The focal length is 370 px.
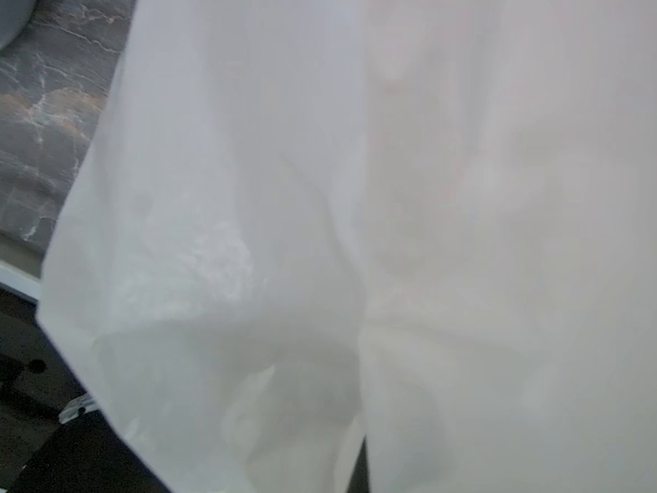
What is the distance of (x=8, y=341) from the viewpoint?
0.186 m

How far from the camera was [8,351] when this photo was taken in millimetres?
188

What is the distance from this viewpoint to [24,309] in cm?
18.5

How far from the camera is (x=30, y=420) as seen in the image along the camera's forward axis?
0.638ft

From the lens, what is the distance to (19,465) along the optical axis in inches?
7.94

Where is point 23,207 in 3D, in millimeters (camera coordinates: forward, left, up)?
(180, 122, 17)

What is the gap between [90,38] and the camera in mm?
162

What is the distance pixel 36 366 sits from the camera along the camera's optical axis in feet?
0.630

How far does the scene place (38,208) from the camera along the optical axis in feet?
0.591

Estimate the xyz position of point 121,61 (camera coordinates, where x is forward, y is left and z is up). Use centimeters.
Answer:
(16.4, 8.2, 7.2)

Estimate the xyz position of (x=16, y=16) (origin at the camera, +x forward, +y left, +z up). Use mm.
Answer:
(146, 107, 76)

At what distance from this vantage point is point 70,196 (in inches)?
6.98
